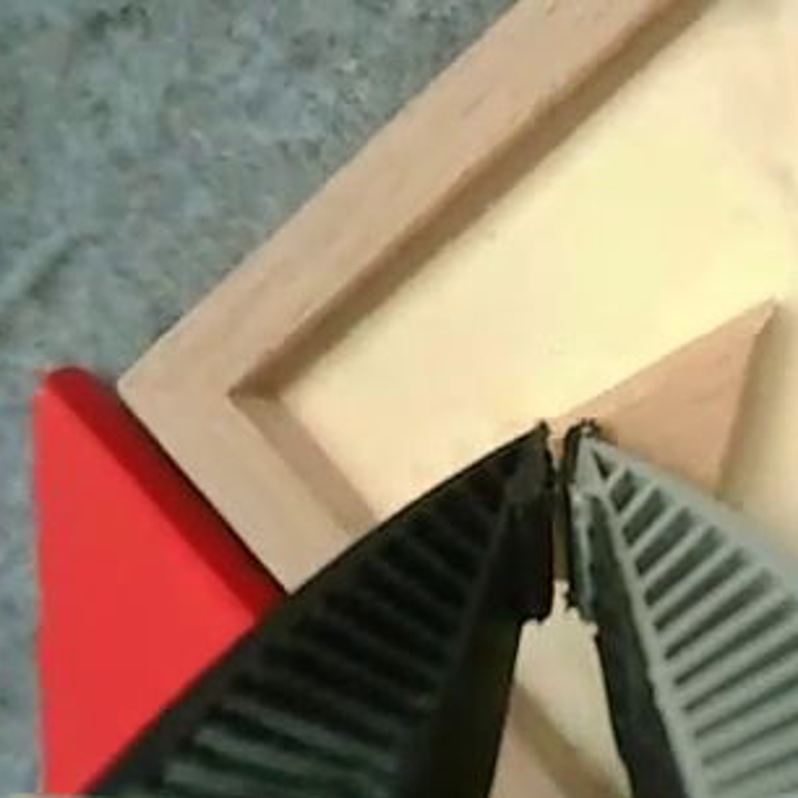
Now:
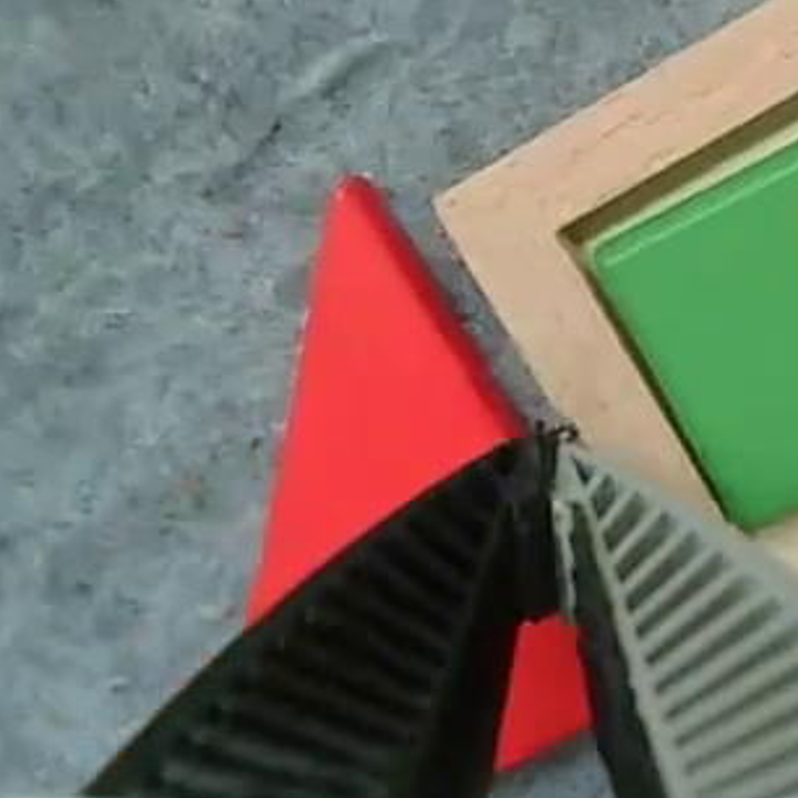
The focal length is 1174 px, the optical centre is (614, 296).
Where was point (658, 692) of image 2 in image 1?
on the gripper
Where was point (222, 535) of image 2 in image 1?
[29, 734]
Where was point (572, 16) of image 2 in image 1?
[238, 181]
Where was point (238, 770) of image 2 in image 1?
on the gripper
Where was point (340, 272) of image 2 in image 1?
[54, 463]
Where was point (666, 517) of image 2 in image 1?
on the gripper
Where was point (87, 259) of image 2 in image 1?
out of view
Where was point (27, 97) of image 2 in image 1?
out of view
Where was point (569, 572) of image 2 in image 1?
on the gripper
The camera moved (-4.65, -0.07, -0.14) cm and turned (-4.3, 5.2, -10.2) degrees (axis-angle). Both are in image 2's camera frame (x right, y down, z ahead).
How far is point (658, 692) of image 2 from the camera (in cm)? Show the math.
Same point in image 1: it moves with the camera, so can't triangulate
Estimated depth ≈ 9.0 cm
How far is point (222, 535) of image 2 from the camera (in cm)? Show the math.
Same point in image 1: (29, 734)
Lens distortion: small
Without the rotation = (29, 734) rotated by (4.3, -5.2, 10.2) degrees = (-160, 535)
Disparity in x = -160 − 222 = -382 px
Pixels from centre = -160 − 614 = -774 px
Depth = (focal length × move right − pixels from centre × move ahead) ÷ disparity = (1174 × (-4.65) − (-774) × (-0.14)) ÷ (-382) = (-5459.1 − 108.36) ÷ (-382) = -5567.46 ÷ (-382) = 14.6 cm
